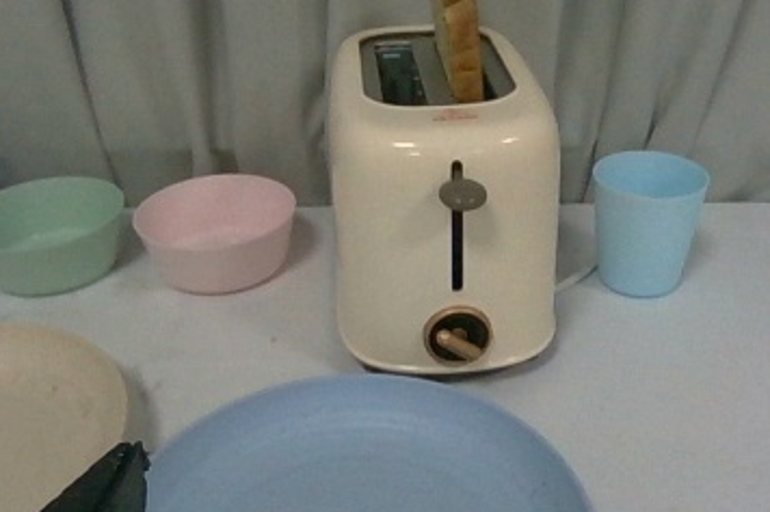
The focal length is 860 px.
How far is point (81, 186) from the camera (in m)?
0.673
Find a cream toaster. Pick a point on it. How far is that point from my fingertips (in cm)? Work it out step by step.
Where the fingertips would meet: pixel (459, 448), depth ≈ 10.0 cm
Cream toaster: pixel (446, 184), depth ≈ 44.5 cm
Ahead = object depth − fingertip depth = 44.5 − 10.0 = 34.5 cm
Right of the fingertips ≈ 2.0 cm
Down from the fingertips ≈ -5.9 cm
Total distance = √(ahead² + right² + down²) = √(34.5² + 2.0² + (-5.9)²) = 35.1 cm
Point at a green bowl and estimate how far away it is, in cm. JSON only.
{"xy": [52, 249], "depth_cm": 59.2}
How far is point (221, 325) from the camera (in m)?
0.581
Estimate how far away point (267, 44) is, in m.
0.620
